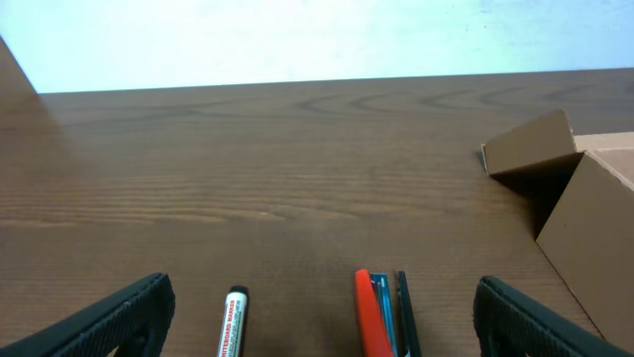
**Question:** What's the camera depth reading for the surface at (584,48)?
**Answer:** 54.8 cm

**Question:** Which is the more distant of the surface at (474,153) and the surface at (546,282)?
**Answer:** The surface at (474,153)

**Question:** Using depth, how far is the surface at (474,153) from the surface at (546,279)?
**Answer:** 17.8 cm

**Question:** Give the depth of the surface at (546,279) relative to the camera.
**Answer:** 26.2 cm

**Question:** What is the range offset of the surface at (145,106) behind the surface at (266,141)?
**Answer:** 10.4 cm

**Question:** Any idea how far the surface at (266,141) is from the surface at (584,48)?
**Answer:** 56.7 cm

